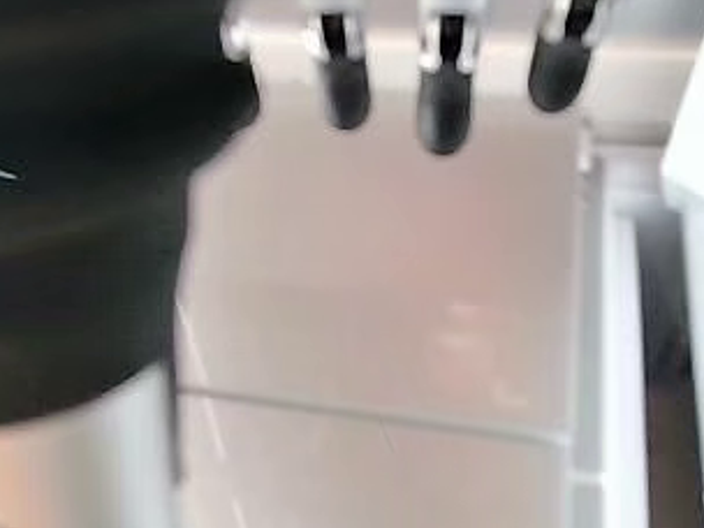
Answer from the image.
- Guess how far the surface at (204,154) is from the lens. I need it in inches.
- Somewhere near 2.6in.
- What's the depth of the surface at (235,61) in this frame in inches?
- Depth: 2.6in.
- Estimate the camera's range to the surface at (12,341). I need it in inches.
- About 2.5in from the camera.
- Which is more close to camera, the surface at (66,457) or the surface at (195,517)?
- The surface at (66,457) is the nearer one.
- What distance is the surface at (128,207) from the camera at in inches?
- I'd estimate 2.5in.
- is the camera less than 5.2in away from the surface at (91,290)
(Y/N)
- Y
